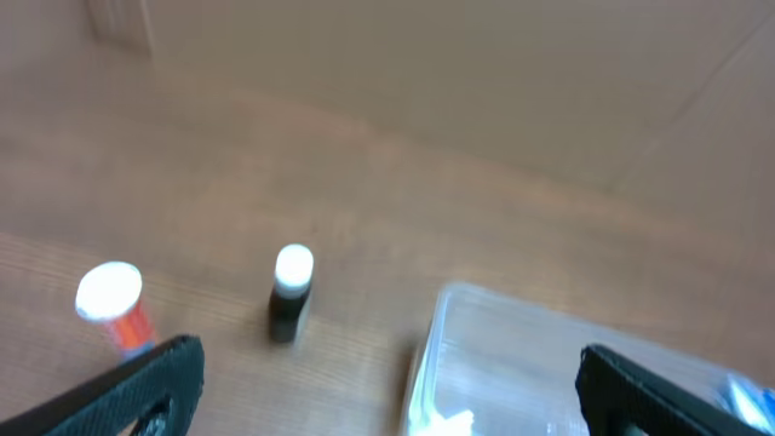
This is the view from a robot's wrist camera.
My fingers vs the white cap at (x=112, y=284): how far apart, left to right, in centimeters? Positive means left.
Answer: +17.4
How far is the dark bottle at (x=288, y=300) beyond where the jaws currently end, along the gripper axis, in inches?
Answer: 7.8
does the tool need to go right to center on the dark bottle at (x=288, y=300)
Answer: no
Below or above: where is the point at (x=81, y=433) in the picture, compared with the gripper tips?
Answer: below
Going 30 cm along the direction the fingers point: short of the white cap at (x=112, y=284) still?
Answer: no
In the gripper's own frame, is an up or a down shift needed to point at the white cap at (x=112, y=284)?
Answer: down
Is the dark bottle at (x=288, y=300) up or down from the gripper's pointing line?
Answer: down
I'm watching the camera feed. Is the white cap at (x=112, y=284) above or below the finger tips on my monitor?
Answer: above
